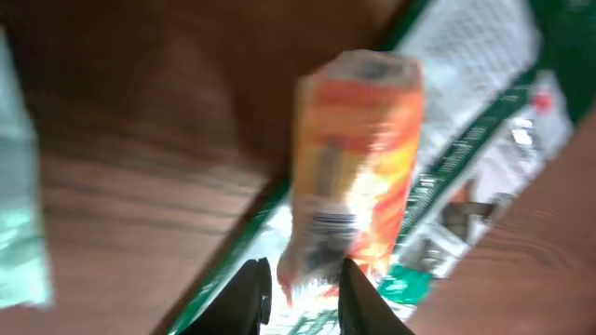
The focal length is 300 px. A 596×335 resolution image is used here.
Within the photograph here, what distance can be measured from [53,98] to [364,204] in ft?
0.30

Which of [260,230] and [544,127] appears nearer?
[260,230]

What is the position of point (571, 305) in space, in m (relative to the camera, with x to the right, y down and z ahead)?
(0.341, 0.172, 0.371)

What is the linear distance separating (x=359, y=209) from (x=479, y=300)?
0.24m

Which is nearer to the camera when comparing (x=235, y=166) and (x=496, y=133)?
(x=235, y=166)

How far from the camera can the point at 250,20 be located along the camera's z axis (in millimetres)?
92

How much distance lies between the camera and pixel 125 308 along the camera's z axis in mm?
120

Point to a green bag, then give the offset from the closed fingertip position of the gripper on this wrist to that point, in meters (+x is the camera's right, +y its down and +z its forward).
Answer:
(484, 84), offset (0.082, -0.070, 0.035)

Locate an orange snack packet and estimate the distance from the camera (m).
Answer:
(354, 159), 0.079 m

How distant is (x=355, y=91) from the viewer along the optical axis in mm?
76

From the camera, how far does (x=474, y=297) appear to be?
0.25 m

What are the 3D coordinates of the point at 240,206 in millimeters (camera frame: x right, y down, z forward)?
(-22, 16, 120)

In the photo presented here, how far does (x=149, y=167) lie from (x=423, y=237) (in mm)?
133

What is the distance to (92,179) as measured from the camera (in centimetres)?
9.4

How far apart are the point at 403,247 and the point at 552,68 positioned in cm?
11.1

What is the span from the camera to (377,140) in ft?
0.26

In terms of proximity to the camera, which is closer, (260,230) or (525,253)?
(260,230)

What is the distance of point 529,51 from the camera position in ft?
0.43

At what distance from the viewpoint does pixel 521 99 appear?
0.465ft
